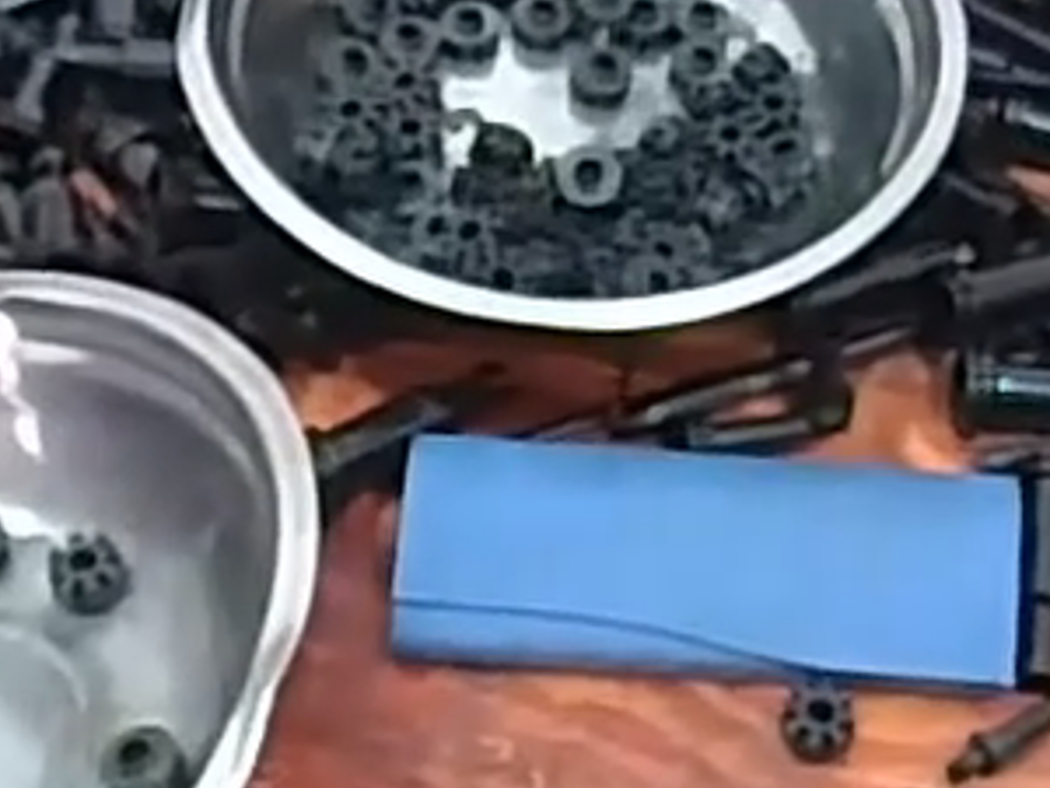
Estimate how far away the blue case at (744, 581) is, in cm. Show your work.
Edge pixels: (396, 545), (1024, 585)
True size: about 16.5 cm
Size in the image = sqrt((1024 - 396)^2 + (585 - 545)^2) = 629 px
Focal length: about 2130 px
Depth = focal length * true size / size in the image = 2130 * 16.5 / 629 = 55.9 cm
